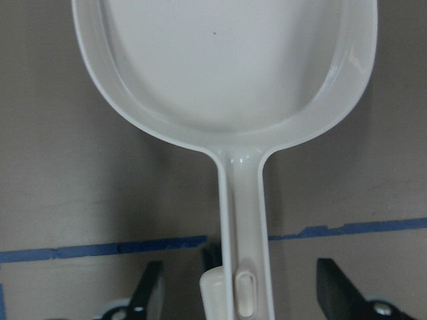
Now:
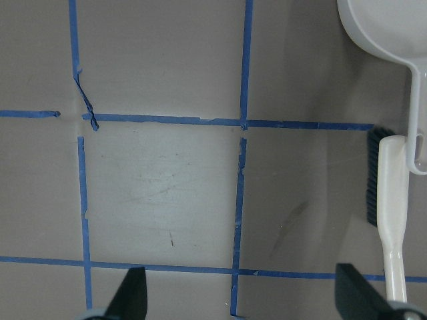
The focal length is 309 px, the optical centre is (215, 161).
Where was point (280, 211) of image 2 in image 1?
out of view
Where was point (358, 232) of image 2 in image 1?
out of view
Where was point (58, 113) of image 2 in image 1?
out of view
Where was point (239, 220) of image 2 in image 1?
out of view
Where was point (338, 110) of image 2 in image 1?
[145, 221]
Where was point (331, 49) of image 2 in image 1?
[115, 131]
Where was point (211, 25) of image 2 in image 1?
out of view
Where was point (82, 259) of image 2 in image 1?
out of view
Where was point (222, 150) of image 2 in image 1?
out of view
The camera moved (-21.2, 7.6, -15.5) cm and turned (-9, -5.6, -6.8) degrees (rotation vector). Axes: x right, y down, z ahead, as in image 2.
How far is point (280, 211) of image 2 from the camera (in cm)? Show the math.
Match in image 1: out of view, so can't triangulate
Depth by eye: about 47.3 cm
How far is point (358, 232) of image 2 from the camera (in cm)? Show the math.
Match in image 1: out of view, so can't triangulate
Depth by eye: about 47.6 cm
